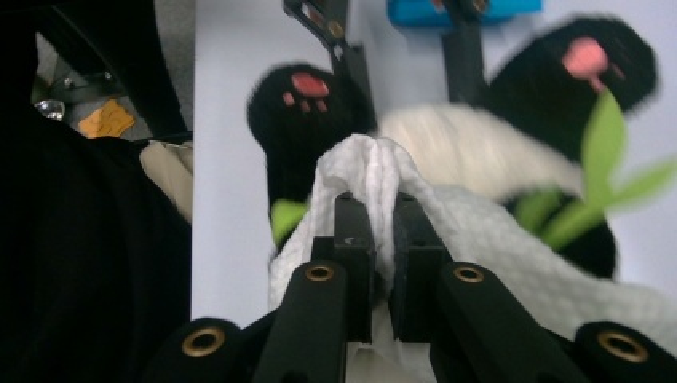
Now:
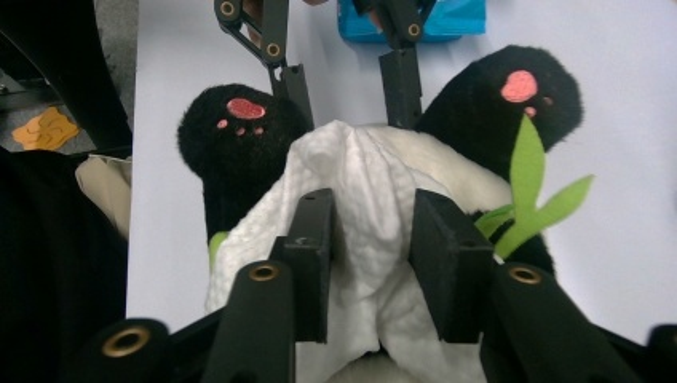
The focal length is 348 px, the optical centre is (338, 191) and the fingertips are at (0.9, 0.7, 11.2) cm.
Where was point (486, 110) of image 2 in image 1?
[548, 85]
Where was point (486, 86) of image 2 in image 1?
[549, 62]
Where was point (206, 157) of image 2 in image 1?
[274, 130]
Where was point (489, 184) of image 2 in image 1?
[547, 159]
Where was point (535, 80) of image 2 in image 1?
[605, 53]
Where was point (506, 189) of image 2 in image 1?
[568, 165]
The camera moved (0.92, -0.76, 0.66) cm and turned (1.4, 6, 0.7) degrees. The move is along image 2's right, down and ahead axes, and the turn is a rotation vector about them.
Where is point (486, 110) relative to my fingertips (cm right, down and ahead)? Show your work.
Same point in image 1: (548, 85)
Lens distortion: small, but the shift is too small to rely on once the turn is undone
Depth by eye ≈ 12.7 cm
Right of the camera = (x - centre x) · depth / focal length = (486 - 338) · 12.7 / 348 = 5.4 cm
Down from the camera = (y - centre y) · depth / focal length = (110 - 191) · 12.7 / 348 = -3.0 cm
Offset = (right, down, depth) - fingertips = (5.4, -3.0, 12.7) - (0.9, 0.7, 11.2) = (4.5, -3.7, 1.5) cm
If I closed now, would that point be between the fingertips? no
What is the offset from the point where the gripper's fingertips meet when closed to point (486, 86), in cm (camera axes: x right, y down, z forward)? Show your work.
Same point in image 1: (549, 62)
Lens distortion: small, but the shift is too small to rely on once the turn is undone
Depth by eye ≈ 12.7 cm
Right of the camera = (x - centre x) · depth / focal length = (486 - 338) · 12.7 / 348 = 5.4 cm
Down from the camera = (y - centre y) · depth / focal length = (86 - 191) · 12.7 / 348 = -3.8 cm
Offset = (right, down, depth) - fingertips = (5.4, -3.8, 12.7) - (0.9, 0.7, 11.2) = (4.5, -4.5, 1.5) cm
If I closed now, would that point be between the fingertips? no
